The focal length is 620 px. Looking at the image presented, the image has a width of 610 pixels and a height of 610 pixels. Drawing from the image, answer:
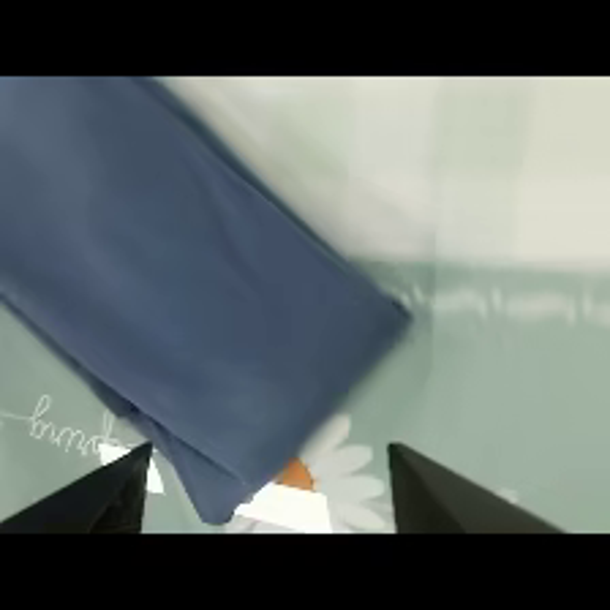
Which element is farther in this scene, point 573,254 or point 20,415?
point 20,415

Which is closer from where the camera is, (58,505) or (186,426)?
(58,505)

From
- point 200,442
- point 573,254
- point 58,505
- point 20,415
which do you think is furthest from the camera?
point 20,415

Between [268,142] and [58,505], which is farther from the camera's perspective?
[268,142]

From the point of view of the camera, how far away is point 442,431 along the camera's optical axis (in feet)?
1.012

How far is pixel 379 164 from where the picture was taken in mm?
294

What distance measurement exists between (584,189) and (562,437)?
0.108 m

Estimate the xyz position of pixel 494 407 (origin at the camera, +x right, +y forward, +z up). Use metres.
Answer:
(0.107, 0.293, -0.032)

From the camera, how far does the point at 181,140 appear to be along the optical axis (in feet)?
1.086

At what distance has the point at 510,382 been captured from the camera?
0.286m

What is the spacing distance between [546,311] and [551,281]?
0.013 m

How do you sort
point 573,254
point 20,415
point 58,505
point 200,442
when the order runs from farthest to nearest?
point 20,415
point 200,442
point 573,254
point 58,505

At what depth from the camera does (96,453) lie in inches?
18.20

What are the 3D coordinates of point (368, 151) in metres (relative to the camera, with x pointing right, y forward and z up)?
(0.049, 0.295, 0.089)

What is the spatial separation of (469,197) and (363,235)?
0.053m

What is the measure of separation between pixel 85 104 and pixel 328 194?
14.4 centimetres

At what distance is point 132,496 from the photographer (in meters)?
0.172

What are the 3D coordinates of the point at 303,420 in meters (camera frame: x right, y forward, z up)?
(0.021, 0.341, -0.045)

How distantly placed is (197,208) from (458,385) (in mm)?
161

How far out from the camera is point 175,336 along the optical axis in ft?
1.152

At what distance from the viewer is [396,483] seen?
0.186 metres

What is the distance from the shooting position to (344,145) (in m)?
0.301
